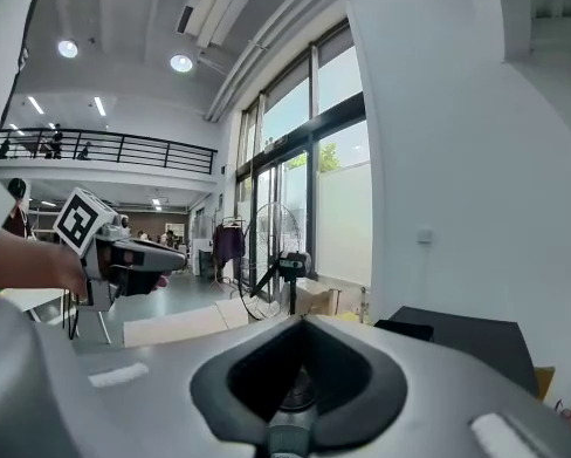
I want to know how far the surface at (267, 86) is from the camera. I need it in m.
3.330 meters
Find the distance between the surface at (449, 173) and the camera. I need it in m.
0.788 meters
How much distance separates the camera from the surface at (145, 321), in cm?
188.3 centimeters
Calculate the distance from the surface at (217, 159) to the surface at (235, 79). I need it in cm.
214.5 centimeters
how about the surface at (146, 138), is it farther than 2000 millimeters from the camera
yes
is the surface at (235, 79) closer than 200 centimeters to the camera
no
